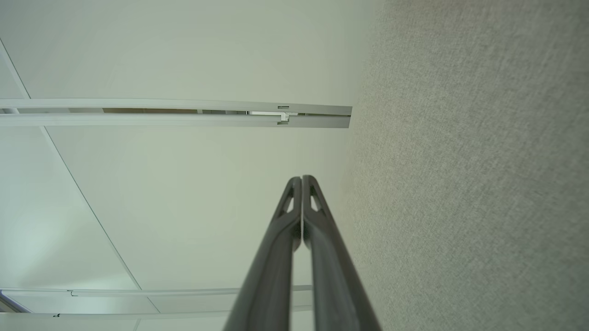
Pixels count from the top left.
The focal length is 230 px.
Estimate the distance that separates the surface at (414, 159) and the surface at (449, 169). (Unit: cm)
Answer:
4.2cm
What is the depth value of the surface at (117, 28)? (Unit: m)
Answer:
0.571m
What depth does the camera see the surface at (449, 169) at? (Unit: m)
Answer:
0.171m
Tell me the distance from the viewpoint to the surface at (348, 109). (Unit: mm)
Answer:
730mm
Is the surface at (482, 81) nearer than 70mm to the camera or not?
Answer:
no
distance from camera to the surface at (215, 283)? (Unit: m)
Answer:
1.150m
